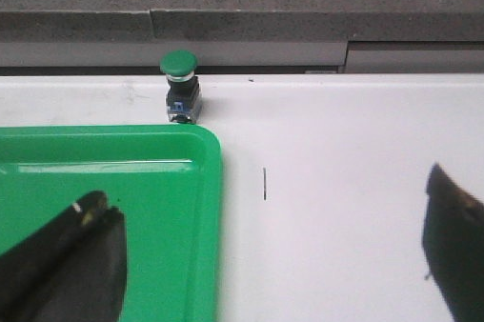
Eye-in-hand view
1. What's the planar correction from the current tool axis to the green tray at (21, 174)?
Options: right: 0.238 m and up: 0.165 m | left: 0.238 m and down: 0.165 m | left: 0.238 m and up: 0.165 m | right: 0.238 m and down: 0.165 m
left: 0.238 m and down: 0.165 m
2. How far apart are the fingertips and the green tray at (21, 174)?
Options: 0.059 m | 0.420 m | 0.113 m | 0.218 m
0.420 m
